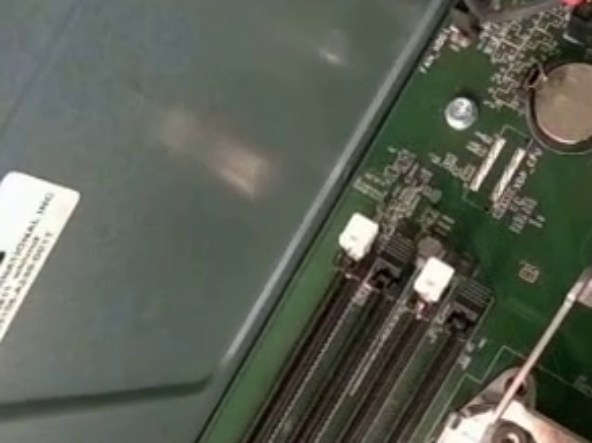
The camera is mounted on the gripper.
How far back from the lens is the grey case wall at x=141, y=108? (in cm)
Roughly 11.4 cm from the viewpoint.
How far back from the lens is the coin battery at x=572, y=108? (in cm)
Roughly 19.0 cm from the viewpoint.
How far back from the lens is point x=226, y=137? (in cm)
Roughly 14.2 cm from the viewpoint.
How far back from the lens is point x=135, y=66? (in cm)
Roughly 10.7 cm from the viewpoint.
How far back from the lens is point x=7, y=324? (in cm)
Roughly 11.2 cm from the viewpoint.
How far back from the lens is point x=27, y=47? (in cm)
Roughly 8.9 cm from the viewpoint.
